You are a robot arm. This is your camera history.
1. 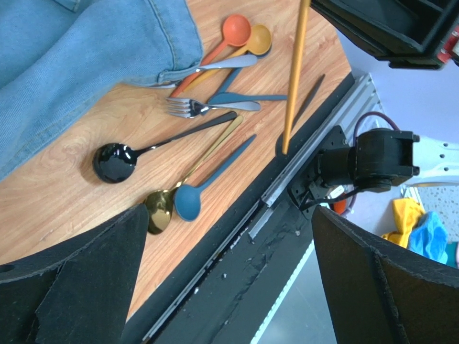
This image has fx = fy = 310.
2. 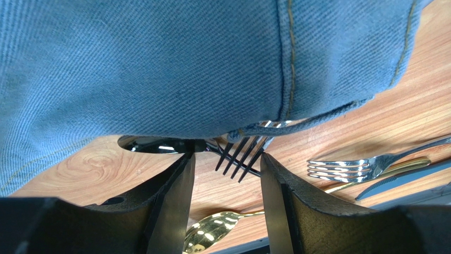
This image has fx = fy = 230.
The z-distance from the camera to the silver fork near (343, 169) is 169 mm.
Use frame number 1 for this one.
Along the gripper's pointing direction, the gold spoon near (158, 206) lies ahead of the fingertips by 98 mm.
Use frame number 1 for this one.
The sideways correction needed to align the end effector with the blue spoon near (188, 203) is 49 mm to the left.
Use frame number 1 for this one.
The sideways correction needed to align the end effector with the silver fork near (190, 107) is 50 mm to the left.
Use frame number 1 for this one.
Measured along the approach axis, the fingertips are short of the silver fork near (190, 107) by 221 mm.
